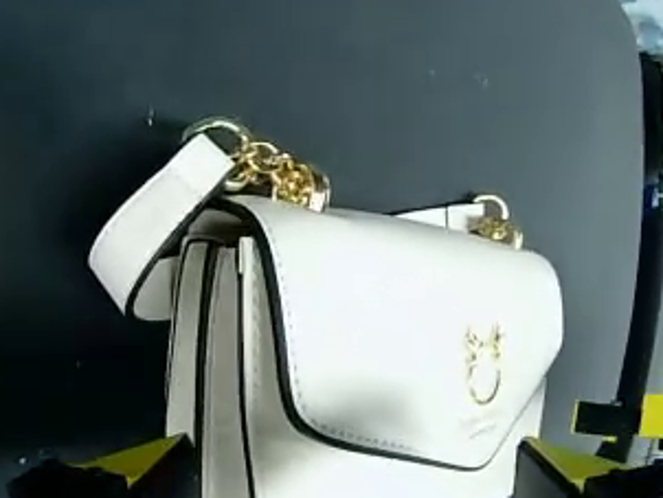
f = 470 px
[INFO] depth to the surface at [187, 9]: 6 inches.
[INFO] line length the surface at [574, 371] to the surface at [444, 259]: 14 inches.
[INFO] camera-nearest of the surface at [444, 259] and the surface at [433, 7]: The surface at [444, 259].
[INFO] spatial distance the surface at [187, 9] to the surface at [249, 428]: 6 inches.
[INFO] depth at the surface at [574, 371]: 17 inches.
